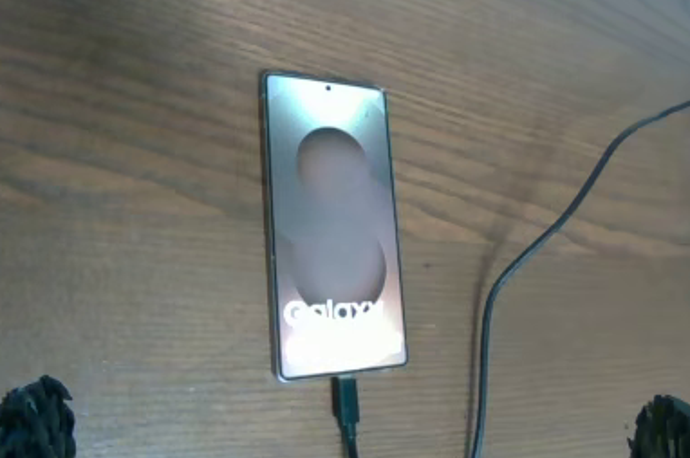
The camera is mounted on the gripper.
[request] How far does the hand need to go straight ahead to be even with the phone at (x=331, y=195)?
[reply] Around 0.228 meters
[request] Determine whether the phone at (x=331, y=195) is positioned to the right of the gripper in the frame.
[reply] No
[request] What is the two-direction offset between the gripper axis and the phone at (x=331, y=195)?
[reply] 0.012 meters left; 0.058 meters down
